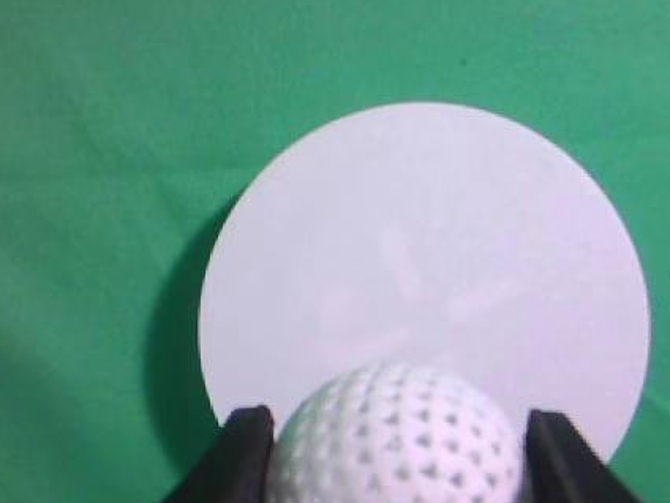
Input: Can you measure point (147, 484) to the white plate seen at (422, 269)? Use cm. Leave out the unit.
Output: 10.0
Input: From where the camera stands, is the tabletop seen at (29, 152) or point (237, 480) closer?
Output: point (237, 480)
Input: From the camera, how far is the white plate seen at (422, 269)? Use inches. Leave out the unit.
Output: 8.5
